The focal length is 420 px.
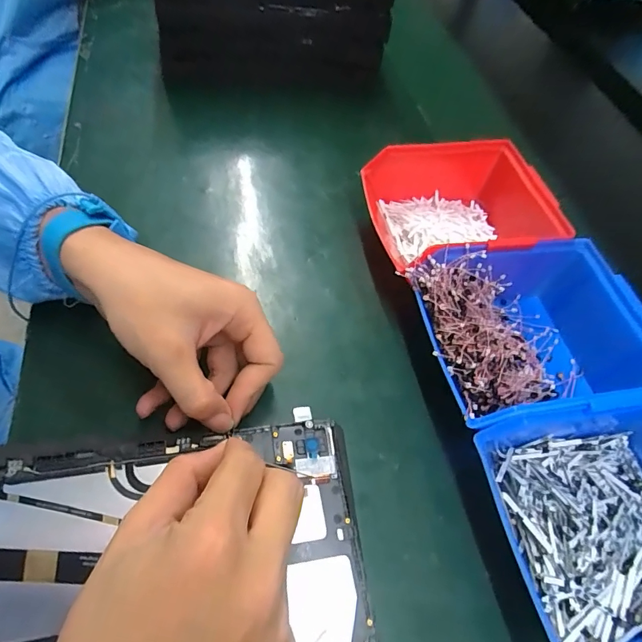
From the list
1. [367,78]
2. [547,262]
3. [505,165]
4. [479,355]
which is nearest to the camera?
[479,355]

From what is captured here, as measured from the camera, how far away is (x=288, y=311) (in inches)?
12.96

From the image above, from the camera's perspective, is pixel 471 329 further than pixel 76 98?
No

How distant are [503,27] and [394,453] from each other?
0.83m

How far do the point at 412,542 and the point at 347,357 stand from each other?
0.13 metres

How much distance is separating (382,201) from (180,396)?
0.26 meters

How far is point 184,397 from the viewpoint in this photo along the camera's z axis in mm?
219

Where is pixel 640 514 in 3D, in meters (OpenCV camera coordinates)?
(0.200, 0.122, 0.271)

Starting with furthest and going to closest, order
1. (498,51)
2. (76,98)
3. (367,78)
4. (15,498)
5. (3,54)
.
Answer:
(498,51) > (3,54) > (367,78) > (76,98) > (15,498)

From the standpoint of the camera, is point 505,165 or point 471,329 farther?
point 505,165

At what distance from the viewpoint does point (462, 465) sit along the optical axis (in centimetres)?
27.1

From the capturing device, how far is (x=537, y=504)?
24.4cm

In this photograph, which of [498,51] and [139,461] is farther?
[498,51]

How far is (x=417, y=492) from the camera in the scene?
10.43 inches

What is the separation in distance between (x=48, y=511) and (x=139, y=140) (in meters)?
0.35

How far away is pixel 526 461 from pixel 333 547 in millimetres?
136

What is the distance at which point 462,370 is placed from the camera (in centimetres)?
27.2

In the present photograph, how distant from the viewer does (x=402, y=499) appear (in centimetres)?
26.3

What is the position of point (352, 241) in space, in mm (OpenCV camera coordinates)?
(27, -69, 365)

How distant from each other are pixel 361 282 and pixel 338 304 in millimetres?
31

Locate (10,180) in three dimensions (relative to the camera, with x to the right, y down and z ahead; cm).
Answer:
(-18.2, -8.2, 23.7)

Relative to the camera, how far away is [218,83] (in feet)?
1.57

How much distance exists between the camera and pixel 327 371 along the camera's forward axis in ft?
1.00
